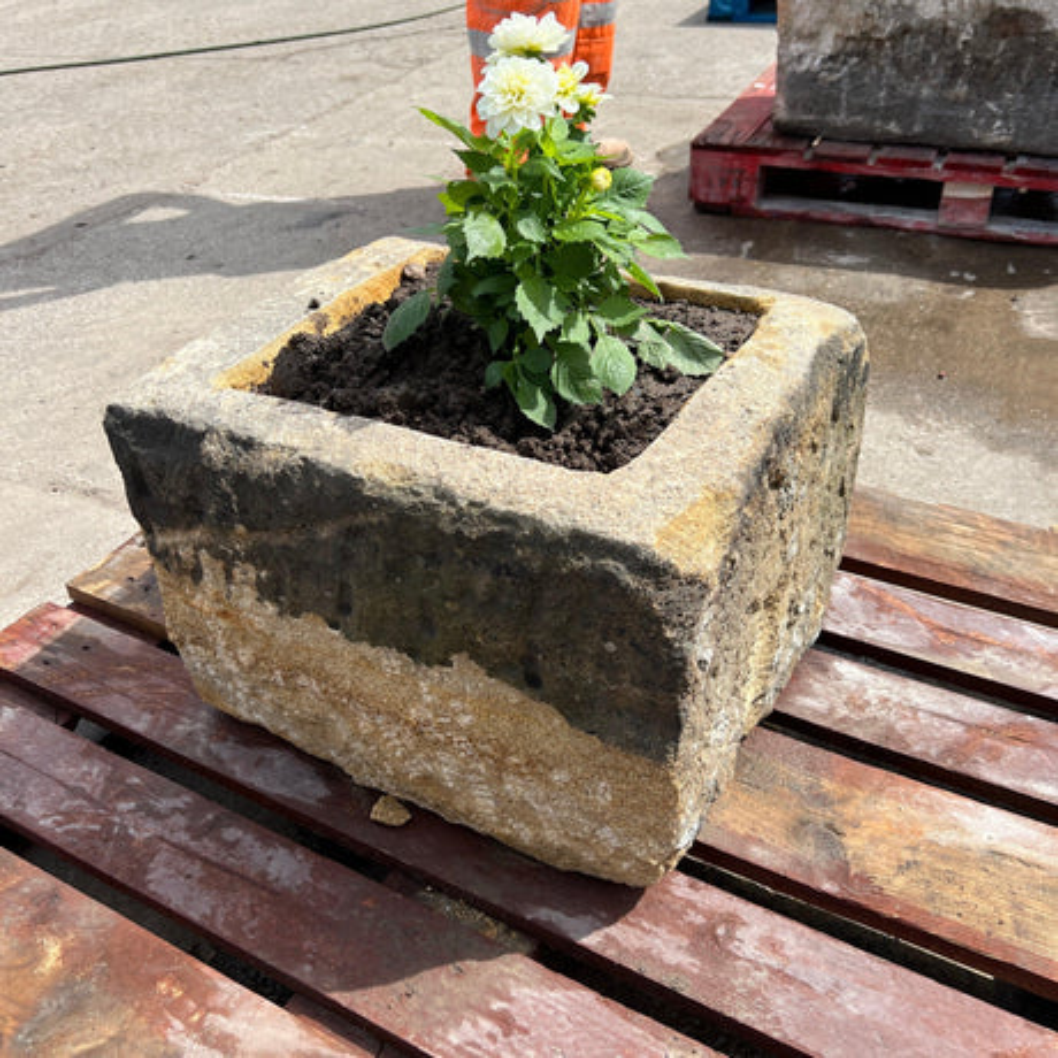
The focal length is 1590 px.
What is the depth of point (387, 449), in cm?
134.0
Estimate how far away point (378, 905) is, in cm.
140.6
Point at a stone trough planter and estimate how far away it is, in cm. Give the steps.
Pixel: (500, 578)
Edge pixels: (148, 543), (817, 606)
Size in pixels = √((817 - 148)² + (606 - 543)²) = 672 px
Physical size ≈ 58.0 cm
Depth = focal length · physical size / size in pixels = 1590 · 58.0 / 672 = 137.2 cm
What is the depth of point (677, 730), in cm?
128.6
